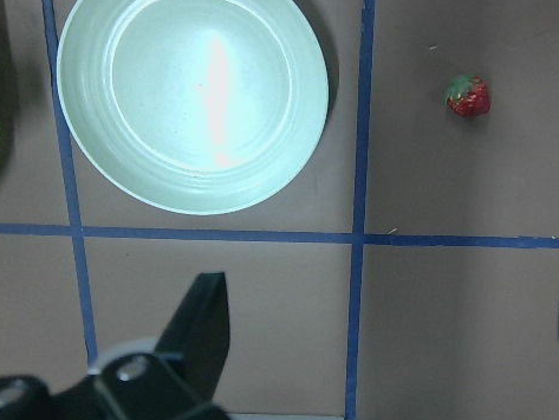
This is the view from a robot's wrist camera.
After a pan to centre the strawberry @ <468, 98> that stops halfway, on which side of centre does the strawberry @ <468, 98> remain, right or left?
A) left
B) right

B)

Suppose a toy car drives from the strawberry @ <468, 98> straight to the photo's right side. Does it have to cross the middle of the photo?
A) yes
B) no

B)

